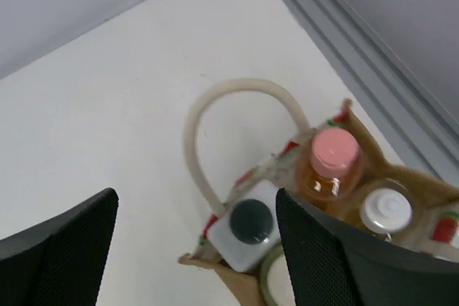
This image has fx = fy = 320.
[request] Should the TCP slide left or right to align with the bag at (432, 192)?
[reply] right
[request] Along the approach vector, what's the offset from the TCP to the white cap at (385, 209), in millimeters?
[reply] 32 millimeters
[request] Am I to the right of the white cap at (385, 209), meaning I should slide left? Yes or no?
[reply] no
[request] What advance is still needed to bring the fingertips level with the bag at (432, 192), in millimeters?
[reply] 55 millimeters
